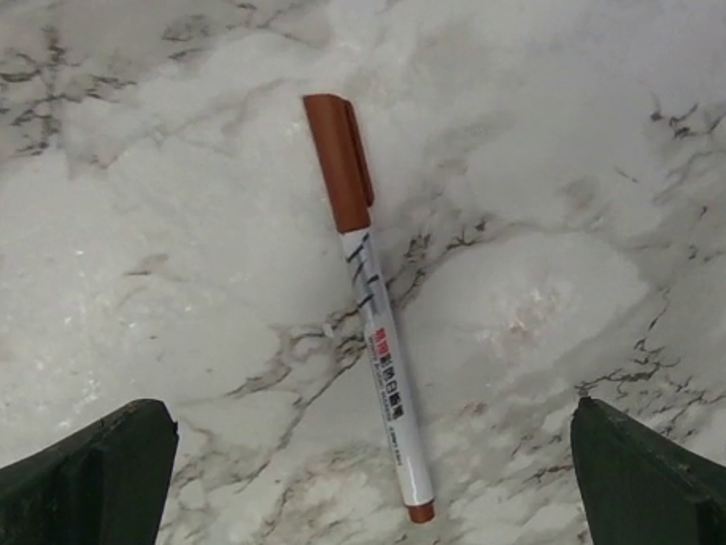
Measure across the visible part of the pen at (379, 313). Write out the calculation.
Actual size ~ 13.9 cm
Edge pixels: (325, 94), (431, 518)
Size in pixels = sqrt((431 - 325)**2 + (518 - 94)**2) = 437 px
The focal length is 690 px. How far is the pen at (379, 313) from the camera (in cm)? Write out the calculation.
Distance = focal length * actual size / size in pixels = 690 * 13.9 / 437 = 21.9 cm
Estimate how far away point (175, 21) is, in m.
0.205
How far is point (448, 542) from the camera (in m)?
0.243
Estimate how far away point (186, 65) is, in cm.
20.8
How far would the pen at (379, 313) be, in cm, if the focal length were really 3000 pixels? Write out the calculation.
Distance = focal length * actual size / size in pixels = 3000 * 13.9 / 437 = 95.4 cm
